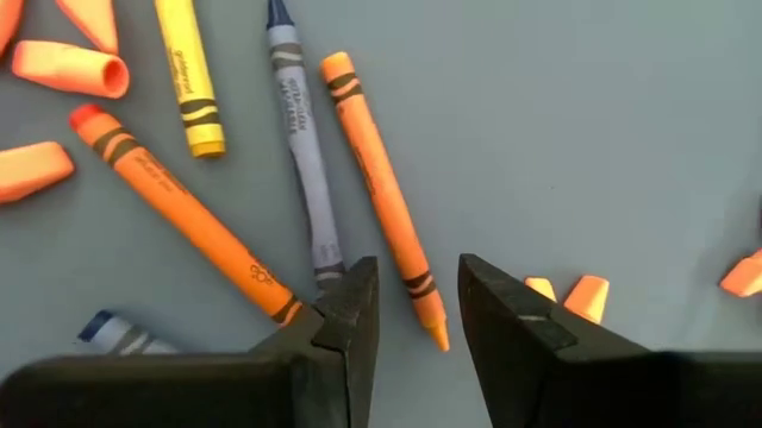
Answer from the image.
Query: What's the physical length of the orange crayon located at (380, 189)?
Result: approx. 9.4 centimeters
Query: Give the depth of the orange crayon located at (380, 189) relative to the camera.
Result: approx. 11.0 centimeters
